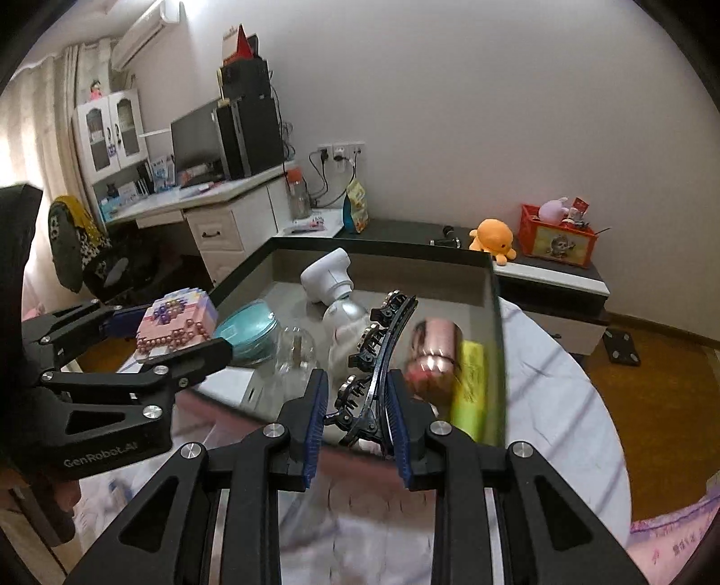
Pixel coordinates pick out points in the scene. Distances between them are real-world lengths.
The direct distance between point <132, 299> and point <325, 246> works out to 73.3in.
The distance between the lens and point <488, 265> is 10.5in.
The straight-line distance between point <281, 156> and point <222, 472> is 55.4in.
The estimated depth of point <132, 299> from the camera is 57.3in.
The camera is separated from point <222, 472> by 2.4in.
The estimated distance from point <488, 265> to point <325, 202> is 48.3in.
